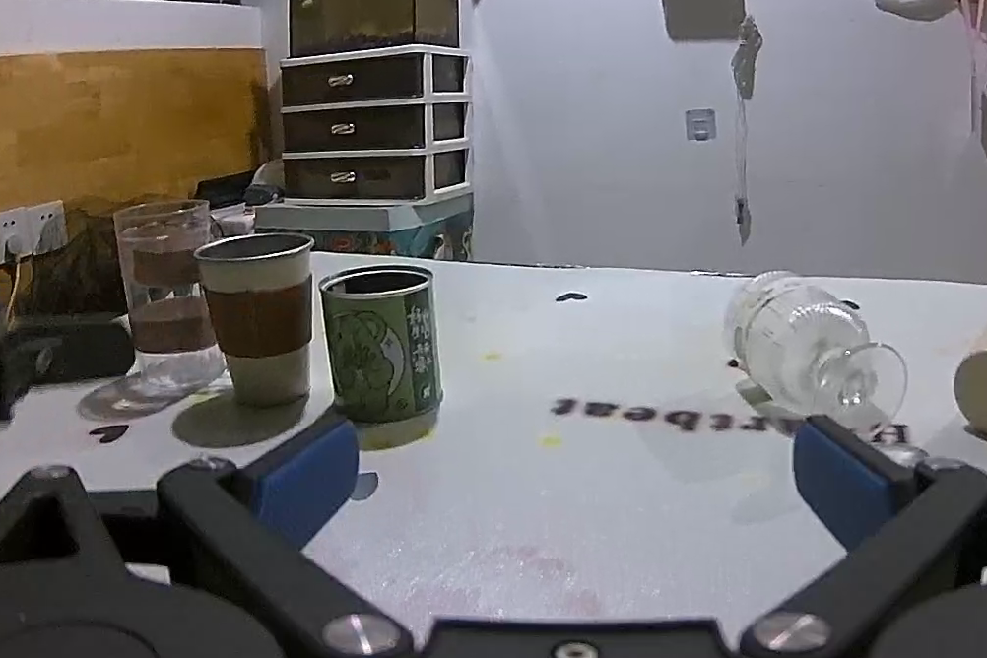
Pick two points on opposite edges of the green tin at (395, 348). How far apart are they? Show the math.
Real size: about 6.8 cm
Opposite edges: (328, 355), (437, 345)
Size in pixels = sqrt((437 - 328)^2 + (355 - 345)^2) = 109 px
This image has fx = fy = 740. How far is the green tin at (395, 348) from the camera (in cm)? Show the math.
Depth = focal length * real size / size in pixels = 740 * 6.8 / 109 = 46.2 cm
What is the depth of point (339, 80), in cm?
129.0
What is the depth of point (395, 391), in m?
0.428
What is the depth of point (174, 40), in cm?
133.4
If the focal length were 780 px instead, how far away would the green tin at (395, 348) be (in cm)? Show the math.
Depth = focal length * real size / size in pixels = 780 * 6.8 / 109 = 48.7 cm
